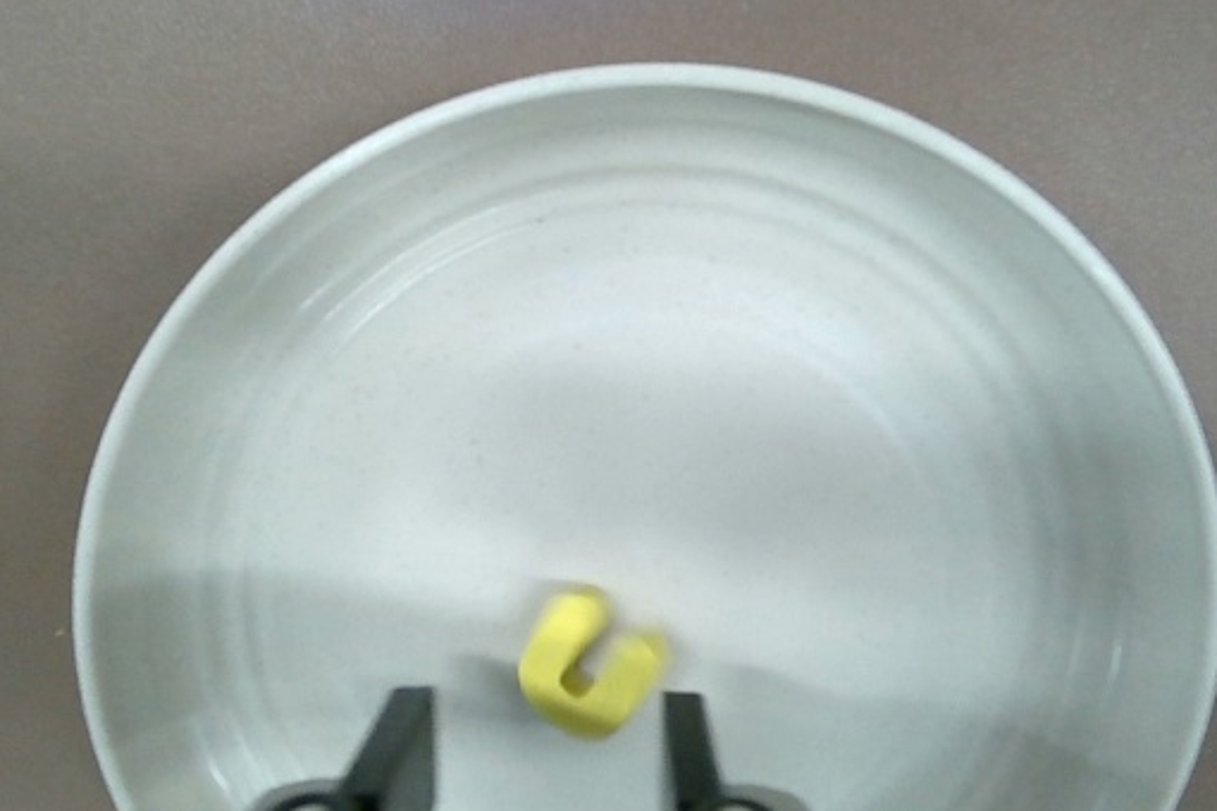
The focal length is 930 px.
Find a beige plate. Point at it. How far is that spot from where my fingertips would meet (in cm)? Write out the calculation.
Where the fingertips would meet: at (551, 747), depth ≈ 16.4 cm
Beige plate: at (843, 313), depth ≈ 16.4 cm
Ahead = object depth − fingertip depth = 16.4 − 16.4 = 0.0 cm
Right of the fingertips ≈ 5.2 cm
Down from the fingertips ≈ -7.7 cm
Total distance = √(ahead² + right² + down²) = √(0.0² + 5.2² + (-7.7)²) = 9.3 cm
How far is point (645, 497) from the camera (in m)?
0.172
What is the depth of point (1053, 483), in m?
0.168
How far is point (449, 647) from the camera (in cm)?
17.8
